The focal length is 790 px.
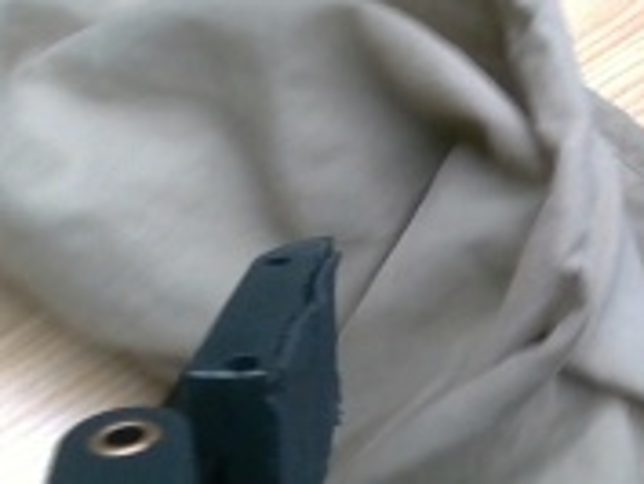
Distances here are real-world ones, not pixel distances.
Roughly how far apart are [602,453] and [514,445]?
0.075ft

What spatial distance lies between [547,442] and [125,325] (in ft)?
0.35

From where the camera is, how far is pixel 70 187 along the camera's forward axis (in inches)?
8.16

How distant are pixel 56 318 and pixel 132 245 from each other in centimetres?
2.9

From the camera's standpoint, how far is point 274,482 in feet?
0.24

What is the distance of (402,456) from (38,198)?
10.9cm

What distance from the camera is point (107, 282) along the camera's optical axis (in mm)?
200

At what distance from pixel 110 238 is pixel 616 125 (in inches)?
7.20

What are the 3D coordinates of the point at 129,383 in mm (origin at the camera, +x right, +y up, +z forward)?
(-47, -35, 201)

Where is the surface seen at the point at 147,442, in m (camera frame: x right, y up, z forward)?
(-0.015, -0.017, 0.069)

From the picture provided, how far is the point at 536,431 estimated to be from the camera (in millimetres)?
187

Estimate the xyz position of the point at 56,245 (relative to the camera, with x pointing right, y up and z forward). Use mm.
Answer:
(-64, -1, 202)

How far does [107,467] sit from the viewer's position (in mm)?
66

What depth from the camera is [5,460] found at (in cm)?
18.7

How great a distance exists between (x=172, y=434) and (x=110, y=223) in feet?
0.47

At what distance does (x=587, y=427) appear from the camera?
0.624 ft

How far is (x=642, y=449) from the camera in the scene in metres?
0.19

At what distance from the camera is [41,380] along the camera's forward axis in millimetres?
200
